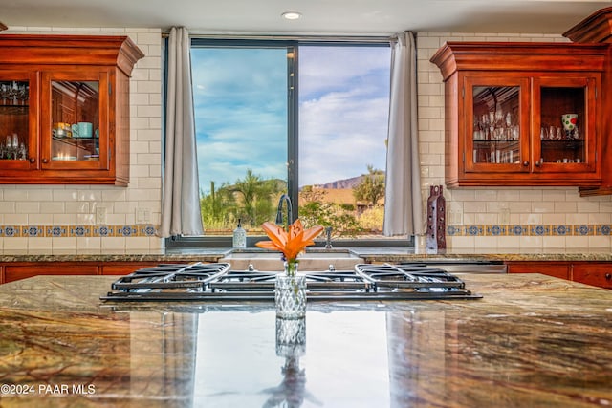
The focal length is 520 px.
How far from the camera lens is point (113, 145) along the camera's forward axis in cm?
336

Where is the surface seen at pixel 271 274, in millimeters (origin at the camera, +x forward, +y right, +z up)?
(1751, -117, -238)

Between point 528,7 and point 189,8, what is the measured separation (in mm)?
2180

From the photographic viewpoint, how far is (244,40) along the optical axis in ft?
12.7

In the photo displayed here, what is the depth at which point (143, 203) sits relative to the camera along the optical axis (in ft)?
12.3

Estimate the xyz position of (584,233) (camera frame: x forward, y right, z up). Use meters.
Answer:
(3.83, 2.05, -0.22)

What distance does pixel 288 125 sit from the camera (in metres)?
3.90

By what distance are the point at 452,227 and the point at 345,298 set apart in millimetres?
2563

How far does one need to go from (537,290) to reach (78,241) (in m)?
3.14

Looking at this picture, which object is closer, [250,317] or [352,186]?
[250,317]

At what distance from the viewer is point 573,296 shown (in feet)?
4.92

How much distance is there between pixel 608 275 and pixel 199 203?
270 cm

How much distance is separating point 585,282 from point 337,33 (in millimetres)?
2379

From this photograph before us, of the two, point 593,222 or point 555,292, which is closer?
point 555,292

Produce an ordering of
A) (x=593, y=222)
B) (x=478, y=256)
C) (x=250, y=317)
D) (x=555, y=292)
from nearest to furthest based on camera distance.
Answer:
1. (x=250, y=317)
2. (x=555, y=292)
3. (x=478, y=256)
4. (x=593, y=222)

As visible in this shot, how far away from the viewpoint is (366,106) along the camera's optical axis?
13.0ft

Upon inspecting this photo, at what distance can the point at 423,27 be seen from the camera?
12.2 ft

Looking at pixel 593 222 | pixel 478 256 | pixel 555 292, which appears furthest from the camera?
pixel 593 222

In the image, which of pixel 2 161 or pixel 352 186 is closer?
pixel 2 161

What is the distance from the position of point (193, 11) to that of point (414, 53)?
5.19 ft

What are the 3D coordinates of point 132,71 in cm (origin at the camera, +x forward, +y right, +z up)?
(372, -124, 95)

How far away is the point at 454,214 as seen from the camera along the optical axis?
3811 millimetres

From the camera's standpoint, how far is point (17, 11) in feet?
11.2
